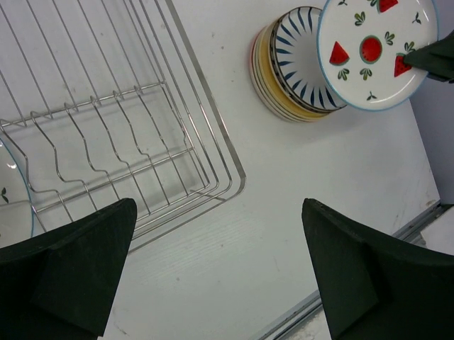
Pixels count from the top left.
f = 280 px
[request] Splitting the image down the middle and listing items per half, on which half's list, right or left, does the cream plate at (16, 217) appear?
[reply] Left
[request] If the robot grabbed at the view's centre and missed the cream plate at (16, 217), on which side of the cream plate at (16, 217) did that attempt land, left or right?
[reply] Right
[request] To centre the dish rack at (123, 122), which direction would be productive to pan, right or left?
[reply] Left
[request] To fix the centring error on the dish rack at (123, 122), should the camera be rotated left or right?
[reply] Left
